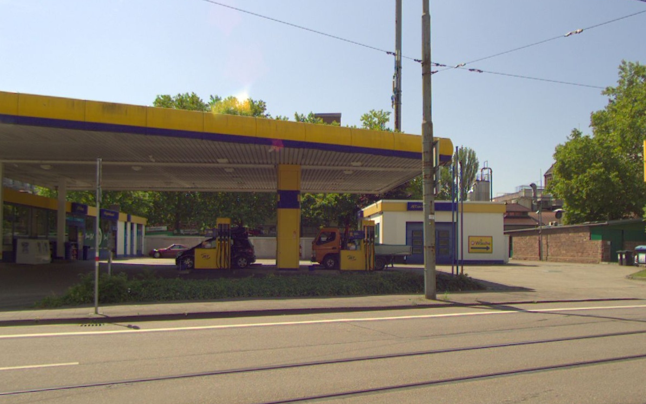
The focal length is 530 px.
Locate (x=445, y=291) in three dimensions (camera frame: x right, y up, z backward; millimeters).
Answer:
(3767, -2646, -16325)

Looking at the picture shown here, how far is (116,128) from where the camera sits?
16.7 metres

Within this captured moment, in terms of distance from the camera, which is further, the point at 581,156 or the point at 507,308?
the point at 581,156

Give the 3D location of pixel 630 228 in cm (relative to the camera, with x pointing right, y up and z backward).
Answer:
(2610, -219, -4593)

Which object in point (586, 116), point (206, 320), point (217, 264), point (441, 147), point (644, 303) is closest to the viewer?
point (206, 320)

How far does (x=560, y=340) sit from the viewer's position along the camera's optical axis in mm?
8224

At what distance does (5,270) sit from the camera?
1969 cm

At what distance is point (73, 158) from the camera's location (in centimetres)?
2332

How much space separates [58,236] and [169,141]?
46.1 feet

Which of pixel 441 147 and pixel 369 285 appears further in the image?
pixel 441 147

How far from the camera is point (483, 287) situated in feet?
58.9

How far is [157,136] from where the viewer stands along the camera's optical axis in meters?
18.6

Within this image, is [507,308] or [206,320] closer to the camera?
[206,320]

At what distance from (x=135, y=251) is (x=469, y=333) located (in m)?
44.3

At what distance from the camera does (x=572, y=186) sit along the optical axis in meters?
48.1

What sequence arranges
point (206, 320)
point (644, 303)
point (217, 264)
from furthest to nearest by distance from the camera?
point (217, 264) > point (644, 303) > point (206, 320)

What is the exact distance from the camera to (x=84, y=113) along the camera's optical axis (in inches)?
637

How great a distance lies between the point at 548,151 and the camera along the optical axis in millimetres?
52681

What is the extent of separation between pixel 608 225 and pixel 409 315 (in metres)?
40.1

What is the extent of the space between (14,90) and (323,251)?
53.7ft

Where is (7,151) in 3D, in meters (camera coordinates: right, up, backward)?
(-13.27, 2.02, -22.24)

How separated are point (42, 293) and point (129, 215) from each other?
3385 centimetres

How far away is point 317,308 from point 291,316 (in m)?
1.84
